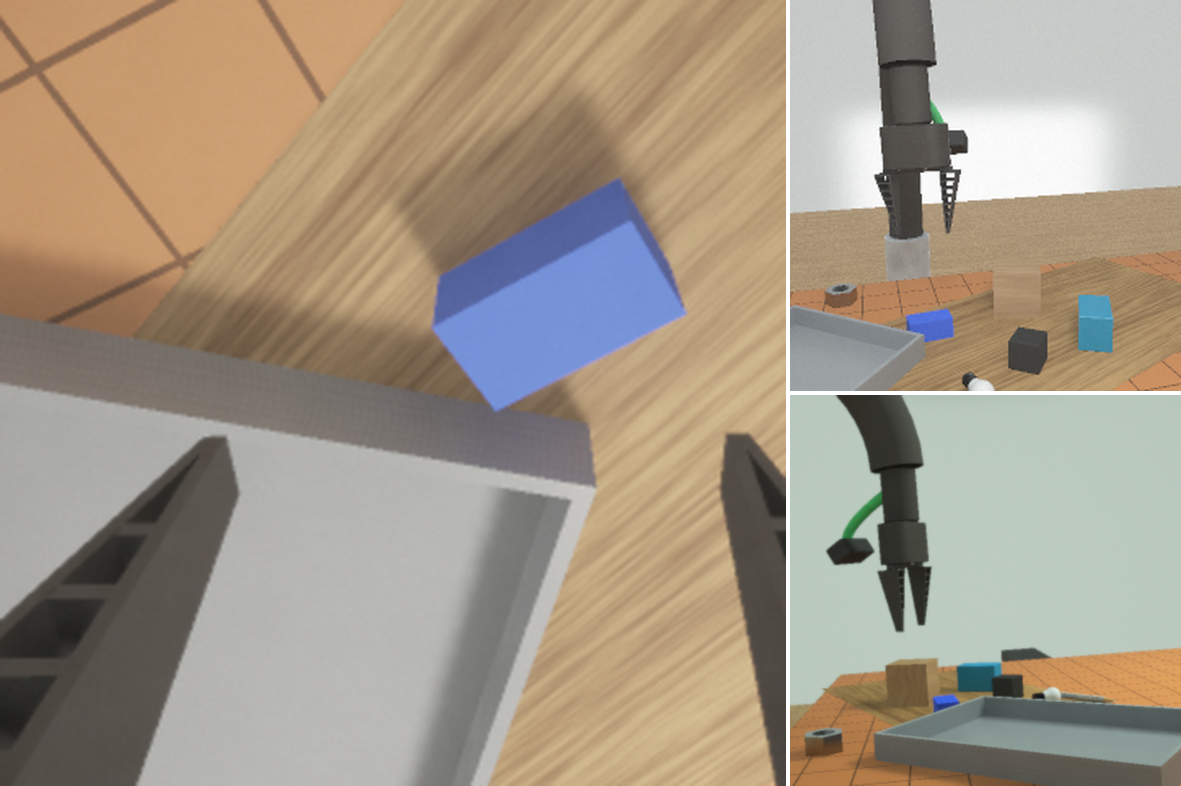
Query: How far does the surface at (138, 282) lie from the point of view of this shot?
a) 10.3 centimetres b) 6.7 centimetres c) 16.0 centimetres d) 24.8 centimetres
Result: d)
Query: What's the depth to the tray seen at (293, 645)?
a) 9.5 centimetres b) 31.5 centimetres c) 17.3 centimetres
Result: b)
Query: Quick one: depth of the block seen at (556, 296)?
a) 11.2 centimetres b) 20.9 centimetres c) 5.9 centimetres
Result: b)
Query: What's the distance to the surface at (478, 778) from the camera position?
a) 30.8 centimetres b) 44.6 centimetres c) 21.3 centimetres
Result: a)
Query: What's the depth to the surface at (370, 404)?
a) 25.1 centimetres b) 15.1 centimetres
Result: a)
